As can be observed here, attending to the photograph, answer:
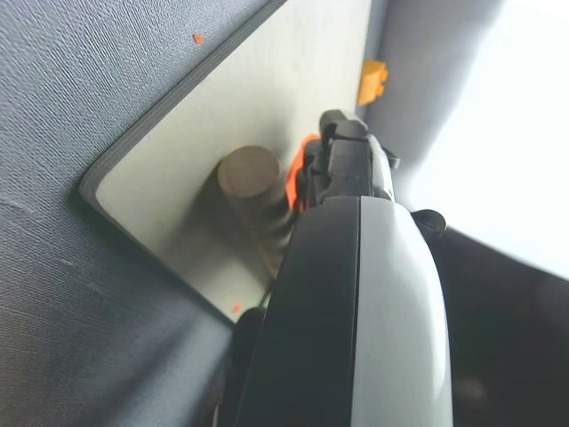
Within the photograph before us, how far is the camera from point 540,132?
327mm

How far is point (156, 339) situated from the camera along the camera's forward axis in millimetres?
144

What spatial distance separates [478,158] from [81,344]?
0.447 meters

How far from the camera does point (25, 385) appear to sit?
0.085 m

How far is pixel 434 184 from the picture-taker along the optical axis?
0.461 metres

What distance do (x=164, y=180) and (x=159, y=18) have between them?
0.154 feet

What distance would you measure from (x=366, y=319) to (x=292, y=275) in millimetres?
18

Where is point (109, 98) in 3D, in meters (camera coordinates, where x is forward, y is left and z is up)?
(0.075, 0.053, 0.034)

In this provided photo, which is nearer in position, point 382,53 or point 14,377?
point 14,377

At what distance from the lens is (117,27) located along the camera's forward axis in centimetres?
6.9

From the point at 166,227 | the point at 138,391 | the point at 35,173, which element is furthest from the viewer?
the point at 138,391

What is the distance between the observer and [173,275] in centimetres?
13.5

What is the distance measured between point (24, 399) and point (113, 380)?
0.132 feet

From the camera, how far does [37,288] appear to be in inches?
3.06

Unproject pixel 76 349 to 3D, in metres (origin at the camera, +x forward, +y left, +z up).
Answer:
(0.099, 0.082, -0.044)

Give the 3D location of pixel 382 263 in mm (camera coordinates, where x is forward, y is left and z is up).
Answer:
(64, -17, -9)

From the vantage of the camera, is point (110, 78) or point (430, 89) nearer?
point (110, 78)

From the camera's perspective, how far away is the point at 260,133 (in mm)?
140

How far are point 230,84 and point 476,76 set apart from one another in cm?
30.4

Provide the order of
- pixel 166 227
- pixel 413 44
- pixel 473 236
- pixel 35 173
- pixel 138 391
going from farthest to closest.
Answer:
1. pixel 473 236
2. pixel 413 44
3. pixel 138 391
4. pixel 166 227
5. pixel 35 173

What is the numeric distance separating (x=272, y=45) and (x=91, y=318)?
0.127 meters

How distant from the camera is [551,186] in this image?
14.79 inches

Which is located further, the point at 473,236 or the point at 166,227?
the point at 473,236
